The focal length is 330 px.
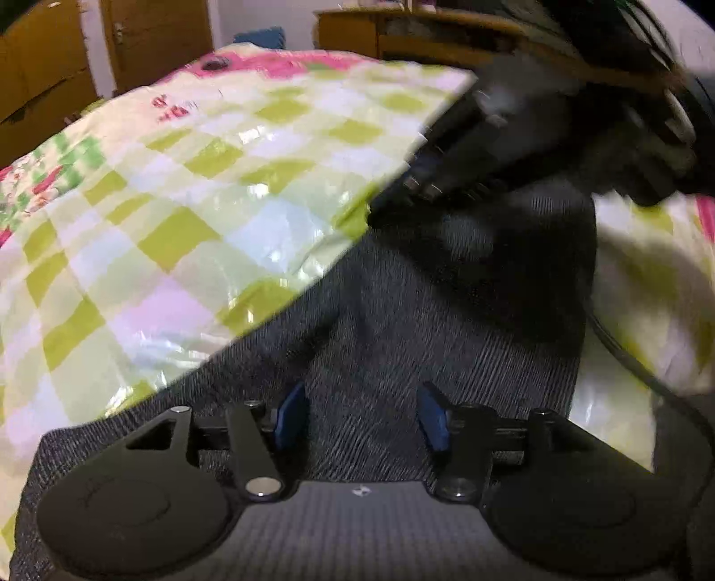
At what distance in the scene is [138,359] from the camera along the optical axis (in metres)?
0.16

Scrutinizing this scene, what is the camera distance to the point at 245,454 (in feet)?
0.24

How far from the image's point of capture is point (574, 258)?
0.647 ft

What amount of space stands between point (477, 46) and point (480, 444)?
4.432 ft

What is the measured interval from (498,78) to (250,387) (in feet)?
0.72

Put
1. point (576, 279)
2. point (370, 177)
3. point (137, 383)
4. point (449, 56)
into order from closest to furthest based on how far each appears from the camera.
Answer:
point (137, 383), point (576, 279), point (370, 177), point (449, 56)

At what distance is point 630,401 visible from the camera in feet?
0.45

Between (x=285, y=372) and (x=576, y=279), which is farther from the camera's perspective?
(x=576, y=279)

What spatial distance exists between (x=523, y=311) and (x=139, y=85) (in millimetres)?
2838

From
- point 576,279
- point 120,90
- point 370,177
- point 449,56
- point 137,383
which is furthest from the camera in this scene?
point 120,90

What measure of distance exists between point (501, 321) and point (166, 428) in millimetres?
168

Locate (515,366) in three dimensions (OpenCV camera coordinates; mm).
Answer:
(81, 29, 158)

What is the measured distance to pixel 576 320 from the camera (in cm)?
17.1

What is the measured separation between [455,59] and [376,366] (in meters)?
1.23

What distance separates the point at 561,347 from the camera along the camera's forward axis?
16.2cm

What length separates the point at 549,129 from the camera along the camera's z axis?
108mm

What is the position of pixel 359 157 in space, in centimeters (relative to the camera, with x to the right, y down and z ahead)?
(-0.1, -14.0, 28.4)

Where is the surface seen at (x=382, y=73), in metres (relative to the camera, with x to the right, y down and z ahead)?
(0.044, -0.482, 0.552)

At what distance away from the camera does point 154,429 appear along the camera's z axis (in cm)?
8.0

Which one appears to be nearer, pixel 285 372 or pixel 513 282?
pixel 285 372

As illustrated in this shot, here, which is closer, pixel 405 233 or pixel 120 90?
pixel 405 233

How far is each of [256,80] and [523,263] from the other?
599mm

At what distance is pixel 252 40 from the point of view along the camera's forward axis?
5.700 feet
